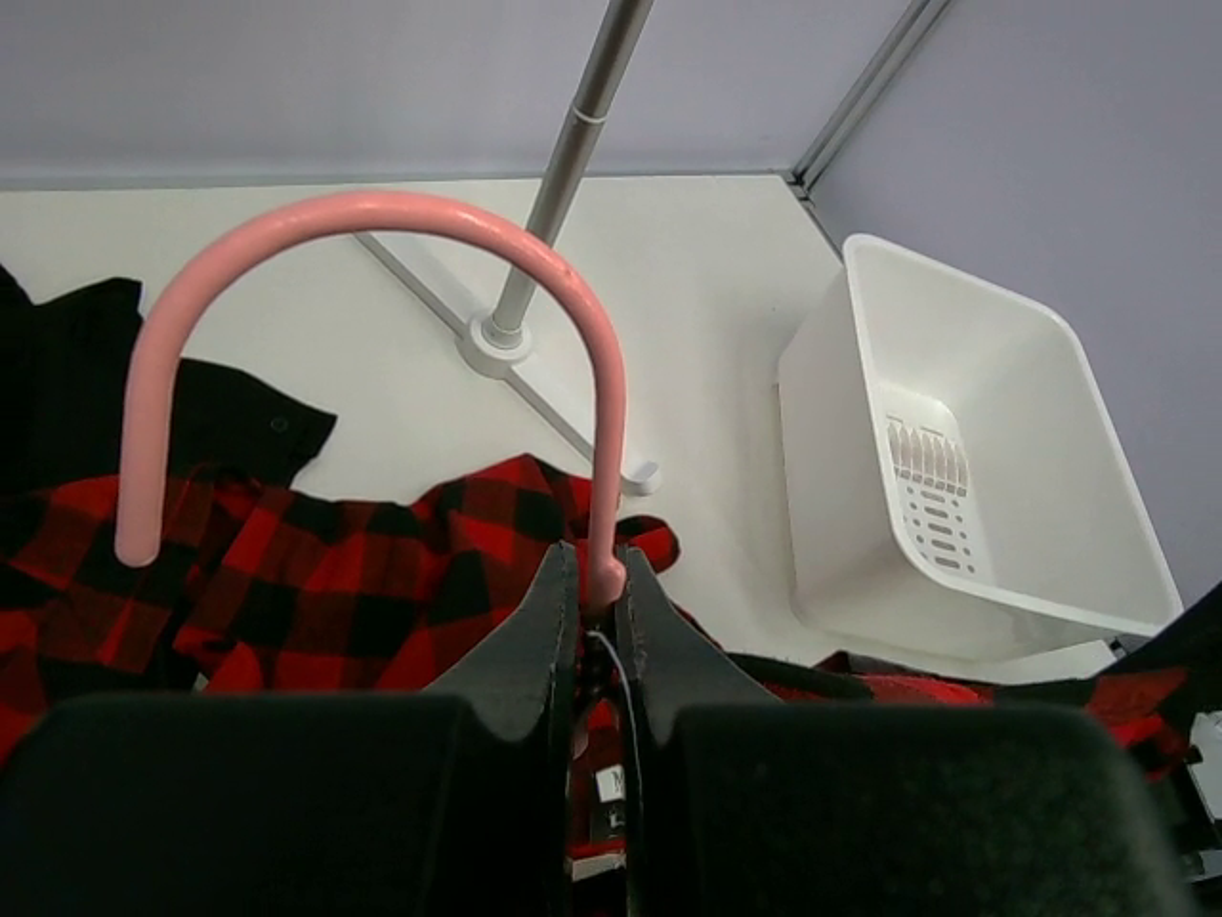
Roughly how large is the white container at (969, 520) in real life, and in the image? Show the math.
Physical span ≈ 35.3 cm
Edge pixels: (964, 274), (991, 657)
Apparent span = sqrt((991 - 964)^2 + (657 - 274)^2) = 384 px
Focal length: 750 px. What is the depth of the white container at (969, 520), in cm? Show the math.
Depth = focal length * physical span / apparent span = 750 * 35.3 / 384 = 68.9 cm
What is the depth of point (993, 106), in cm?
83.3
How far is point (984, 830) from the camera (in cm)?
3.1
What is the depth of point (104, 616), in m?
0.439
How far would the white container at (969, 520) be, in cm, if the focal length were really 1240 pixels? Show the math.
Depth = focal length * physical span / apparent span = 1240 * 35.3 / 384 = 114.0 cm
